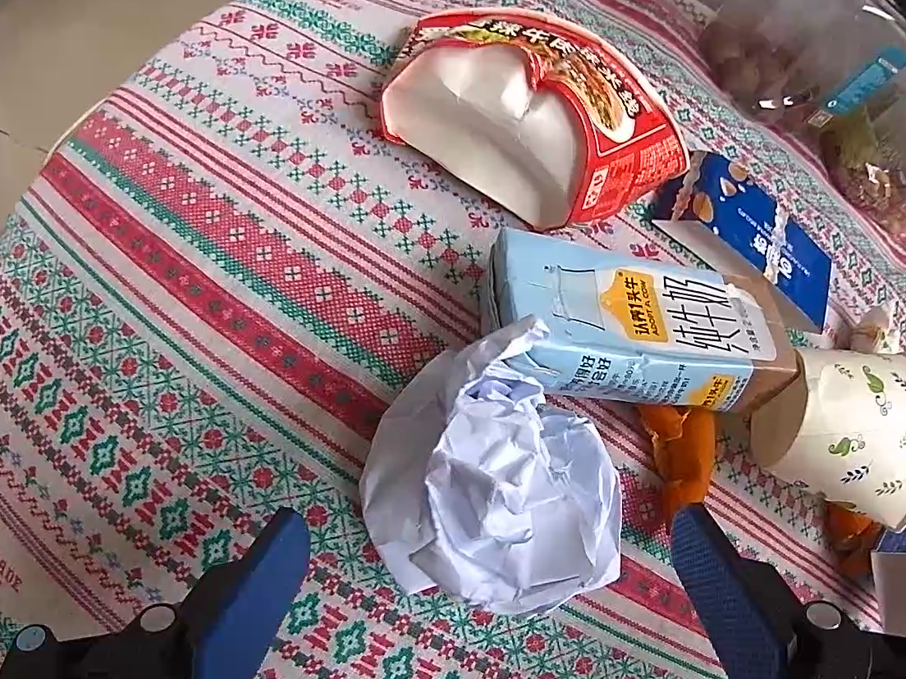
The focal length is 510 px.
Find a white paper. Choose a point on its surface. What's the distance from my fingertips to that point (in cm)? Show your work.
Where the fingertips would meet: pixel (489, 510), depth ≈ 13.1 cm
White paper: pixel (489, 494), depth ≈ 12.2 cm
Forward = object depth − fingertip depth = 12.2 − 13.1 = -0.9 cm
Right of the fingertips ≈ 0.0 cm
Down from the fingertips ≈ -0.7 cm
Straight-line distance = √(forward² + right² + down²) = √((-0.9)² + 0.0² + (-0.7)²) = 1.1 cm
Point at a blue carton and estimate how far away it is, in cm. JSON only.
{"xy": [716, 212], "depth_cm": 21.0}
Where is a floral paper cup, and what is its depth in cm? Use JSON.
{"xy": [853, 430], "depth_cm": 15.8}
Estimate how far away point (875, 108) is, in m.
0.236
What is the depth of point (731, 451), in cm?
20.5
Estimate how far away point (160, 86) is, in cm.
17.5
